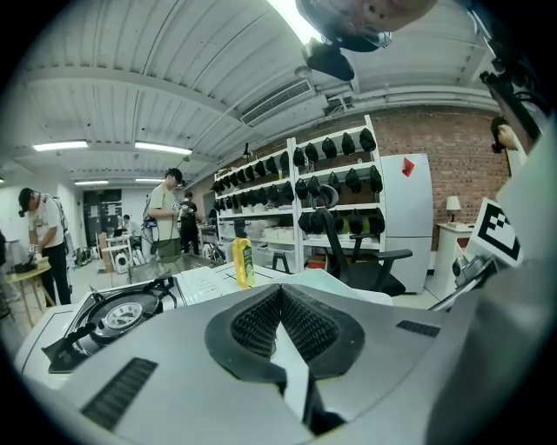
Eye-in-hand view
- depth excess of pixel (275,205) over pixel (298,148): 0.48 metres
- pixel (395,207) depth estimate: 1.11 metres
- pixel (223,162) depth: 3.76 metres
